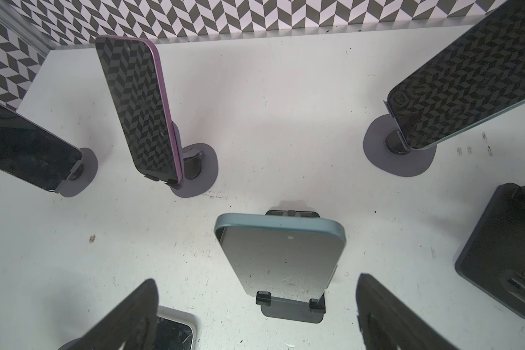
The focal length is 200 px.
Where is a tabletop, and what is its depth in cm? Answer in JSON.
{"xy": [252, 107], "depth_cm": 34.0}
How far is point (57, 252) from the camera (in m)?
0.32
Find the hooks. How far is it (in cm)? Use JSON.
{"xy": [263, 297], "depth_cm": 21.2}
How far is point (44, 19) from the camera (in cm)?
46.0
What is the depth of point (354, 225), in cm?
25.5
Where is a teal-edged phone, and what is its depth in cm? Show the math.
Location: (279, 258)
Edges: (225, 255), (337, 260)
Apparent size = √((337 - 225)² + (260 - 255)²) = 112 px
Real size ≈ 7.0 cm
Distance from the camera = focal length × real size / apparent size = 200 × 7.0 / 112 = 12.5 cm
